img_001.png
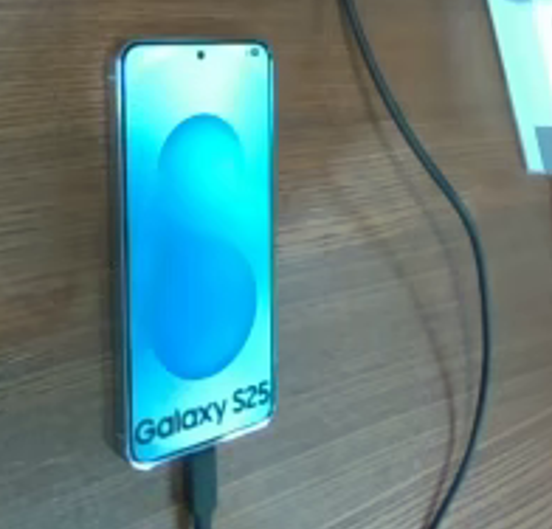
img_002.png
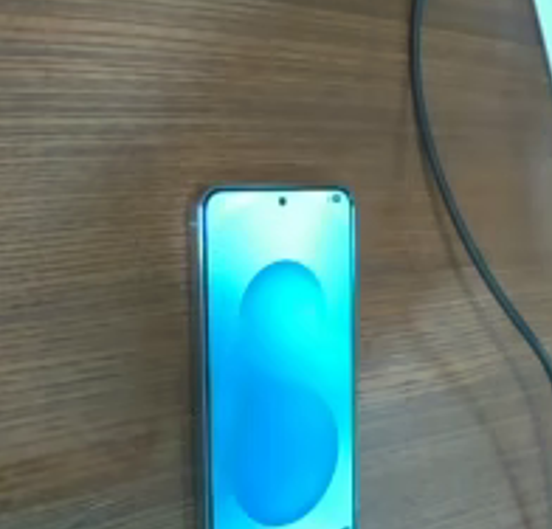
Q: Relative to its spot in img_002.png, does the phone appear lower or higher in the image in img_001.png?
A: Higher.
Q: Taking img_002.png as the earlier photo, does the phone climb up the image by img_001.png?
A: Yes.
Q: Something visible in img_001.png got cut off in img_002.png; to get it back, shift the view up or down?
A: Down.
